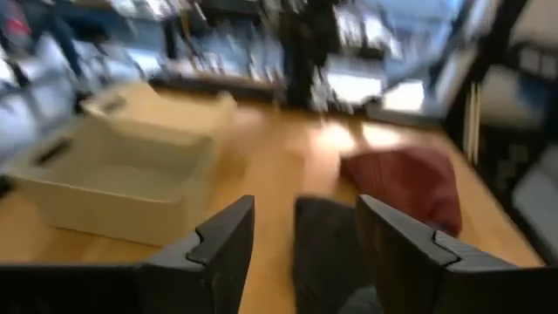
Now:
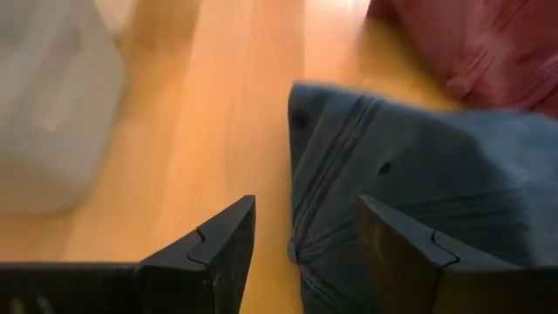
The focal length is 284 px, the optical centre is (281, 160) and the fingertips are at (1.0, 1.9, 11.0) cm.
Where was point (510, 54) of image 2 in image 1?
[409, 198]
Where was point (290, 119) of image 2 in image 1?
[295, 211]
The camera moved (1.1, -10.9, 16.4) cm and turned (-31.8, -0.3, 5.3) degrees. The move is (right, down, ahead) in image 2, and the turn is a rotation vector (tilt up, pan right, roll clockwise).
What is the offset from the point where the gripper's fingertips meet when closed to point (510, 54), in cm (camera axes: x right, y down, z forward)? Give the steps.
Same point in image 1: (409, 198)
Lens distortion: small
With the camera's turn undone = (409, 198) rotated by (31.8, 0.3, -5.3) degrees = (419, 18)
Disparity in x = 419 - 510 = -91 px
Pixels from centre = 419 - 281 = 138 px
Depth = (focal length · move right - pixels from centre · move ahead) / disparity = (284 · 1.1 - 138 · 16.4) / (-91) = (312.4 - 2263.2) / (-91) = -1950.8 / (-91) = 21.4 cm
Right of the camera ≈ 17.5 cm
Down from the camera ≈ -8.1 cm
From the fingertips = (right, down, depth) - fingertips = (17.5, -8.1, 21.4) - (1.0, 1.9, 11.0) = (16.5, -10.0, 10.4) cm
Between the fingers? no
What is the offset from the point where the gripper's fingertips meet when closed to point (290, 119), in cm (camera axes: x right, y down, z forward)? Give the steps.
Same point in image 1: (295, 211)
Lens distortion: small
With the camera's turn undone = (295, 211) rotated by (31.8, 0.3, -5.3) degrees = (295, 46)
Disparity in y = 46 - 119 = -73 px
Pixels from centre = 46 - 160 = -114 px
Depth = (focal length · move down - pixels from centre · move ahead) / disparity = (284 · (-10.9) - (-114) · 16.4) / (-73) = (-3095.6 - (-1869.6)) / (-73) = -1226 / (-73) = 16.8 cm
Right of the camera = (x - centre x) · depth / focal length = (290 - 281) · 16.8 / 284 = 0.5 cm
Down from the camera = (y - centre y) · depth / focal length = (119 - 160) · 16.8 / 284 = -2.4 cm
From the fingertips = (right, down, depth) - fingertips = (0.5, -2.4, 16.8) - (1.0, 1.9, 11.0) = (-0.5, -4.3, 5.8) cm
Between the fingers? no
